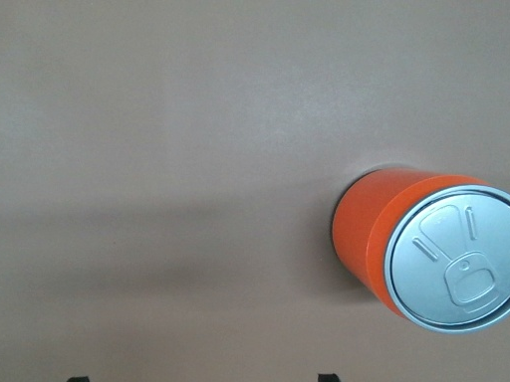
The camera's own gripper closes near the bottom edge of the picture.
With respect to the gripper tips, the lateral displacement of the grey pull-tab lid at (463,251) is 26 centimetres to the right.
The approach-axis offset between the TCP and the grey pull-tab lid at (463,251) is 24 centimetres.
